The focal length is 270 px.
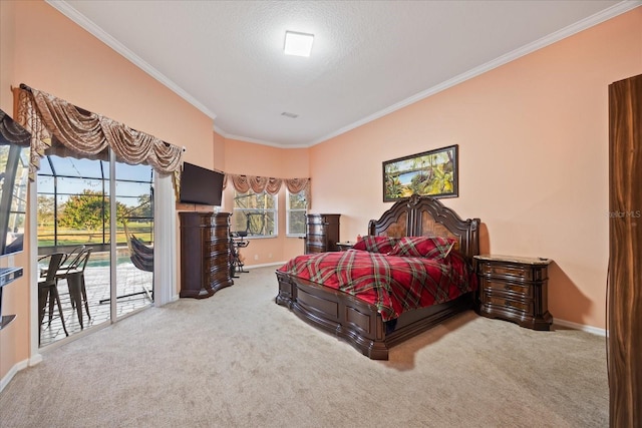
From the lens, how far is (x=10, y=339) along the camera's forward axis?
6.54 feet

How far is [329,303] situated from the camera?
2.77m

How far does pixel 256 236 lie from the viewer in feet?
21.1

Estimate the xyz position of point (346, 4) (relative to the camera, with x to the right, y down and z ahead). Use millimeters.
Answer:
(231, -1893, 2398)

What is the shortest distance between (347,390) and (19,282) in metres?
2.66

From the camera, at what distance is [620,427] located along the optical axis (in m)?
1.15

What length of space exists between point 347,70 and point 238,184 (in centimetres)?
356

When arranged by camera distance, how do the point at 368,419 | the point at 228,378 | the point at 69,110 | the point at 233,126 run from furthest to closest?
the point at 233,126, the point at 69,110, the point at 228,378, the point at 368,419

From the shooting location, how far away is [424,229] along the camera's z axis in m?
4.04

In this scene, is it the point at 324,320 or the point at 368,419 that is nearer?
the point at 368,419

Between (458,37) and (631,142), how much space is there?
237 centimetres

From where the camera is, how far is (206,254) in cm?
407

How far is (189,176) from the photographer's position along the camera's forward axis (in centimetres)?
408

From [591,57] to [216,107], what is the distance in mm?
4928

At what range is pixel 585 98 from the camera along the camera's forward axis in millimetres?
2709

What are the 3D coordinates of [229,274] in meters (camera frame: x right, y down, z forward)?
(-1.69, 1.11, 4.90)

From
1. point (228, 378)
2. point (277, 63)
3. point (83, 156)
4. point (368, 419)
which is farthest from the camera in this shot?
point (277, 63)

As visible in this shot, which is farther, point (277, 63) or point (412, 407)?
point (277, 63)

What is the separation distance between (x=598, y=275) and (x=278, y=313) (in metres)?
3.40

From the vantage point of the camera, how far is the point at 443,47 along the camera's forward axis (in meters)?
3.03

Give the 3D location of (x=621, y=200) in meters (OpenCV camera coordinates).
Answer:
(1.29, -0.06, 1.14)

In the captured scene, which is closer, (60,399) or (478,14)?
(60,399)

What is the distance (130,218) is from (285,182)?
3.74 meters
